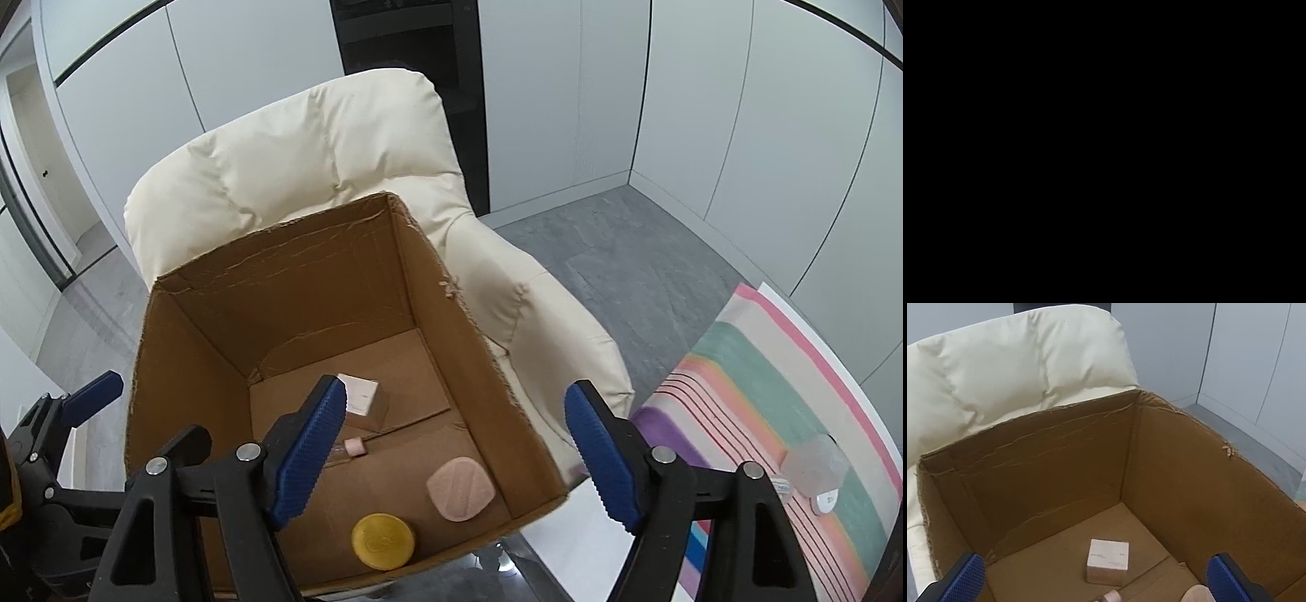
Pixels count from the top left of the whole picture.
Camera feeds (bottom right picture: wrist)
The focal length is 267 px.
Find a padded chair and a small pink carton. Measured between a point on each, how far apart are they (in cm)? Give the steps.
Padded chair: at (993, 377), depth: about 38.3 cm
Small pink carton: at (1109, 561), depth: about 32.5 cm
Gap across the image: about 32.2 cm
Depth gap = 38.3 - 32.5 = 5.8 cm
Total distance = sqrt(gap across the image^2 + depth gap^2) = sqrt(32.2^2 + 5.8^2) = 32.7 cm
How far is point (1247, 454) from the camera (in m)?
1.248
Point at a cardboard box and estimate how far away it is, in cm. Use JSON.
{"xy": [1205, 468], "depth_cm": 28.2}
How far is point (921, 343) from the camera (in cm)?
30.4
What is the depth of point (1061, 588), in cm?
34.9
